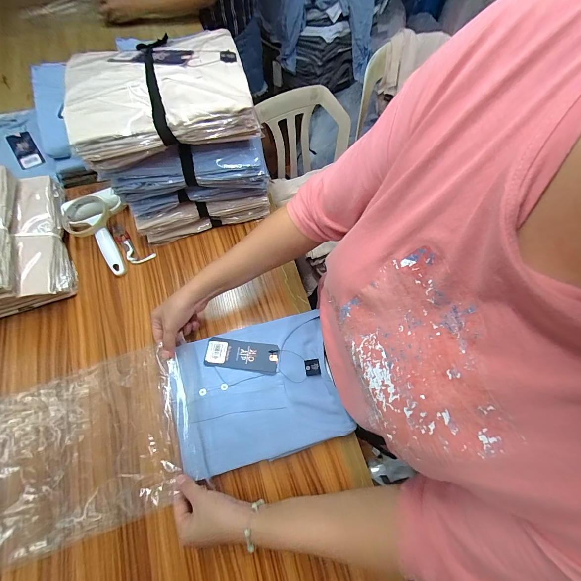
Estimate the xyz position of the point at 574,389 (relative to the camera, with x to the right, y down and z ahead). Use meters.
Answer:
(0.143, 0.050, 0.143)

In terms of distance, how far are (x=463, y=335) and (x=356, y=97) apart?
175.5 centimetres

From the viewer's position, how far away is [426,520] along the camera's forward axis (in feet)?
0.90

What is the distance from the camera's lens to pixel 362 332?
0.28 meters

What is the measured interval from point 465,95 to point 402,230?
93 millimetres

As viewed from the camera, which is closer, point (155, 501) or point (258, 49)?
point (155, 501)

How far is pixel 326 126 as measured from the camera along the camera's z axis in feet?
5.25

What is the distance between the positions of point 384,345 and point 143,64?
1.628 ft

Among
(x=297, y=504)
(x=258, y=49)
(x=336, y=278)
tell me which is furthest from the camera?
(x=258, y=49)

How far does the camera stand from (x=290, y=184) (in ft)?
3.15

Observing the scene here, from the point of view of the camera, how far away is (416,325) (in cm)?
23.5

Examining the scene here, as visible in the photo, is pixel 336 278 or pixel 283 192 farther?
pixel 283 192

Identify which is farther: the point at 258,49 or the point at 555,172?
the point at 258,49

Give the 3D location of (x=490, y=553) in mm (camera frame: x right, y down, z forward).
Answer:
(154, 202, 219)

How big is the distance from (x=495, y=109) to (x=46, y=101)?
829 millimetres

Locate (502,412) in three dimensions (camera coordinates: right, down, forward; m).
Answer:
(0.128, 0.074, 0.172)

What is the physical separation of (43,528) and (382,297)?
21.18 inches

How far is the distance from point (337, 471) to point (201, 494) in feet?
0.66

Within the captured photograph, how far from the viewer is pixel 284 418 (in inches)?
17.69

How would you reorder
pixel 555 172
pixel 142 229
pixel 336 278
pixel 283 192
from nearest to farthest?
pixel 555 172 < pixel 336 278 < pixel 142 229 < pixel 283 192

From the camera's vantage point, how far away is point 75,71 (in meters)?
0.41

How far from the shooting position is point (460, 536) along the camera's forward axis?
240mm

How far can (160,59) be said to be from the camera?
1.358 ft
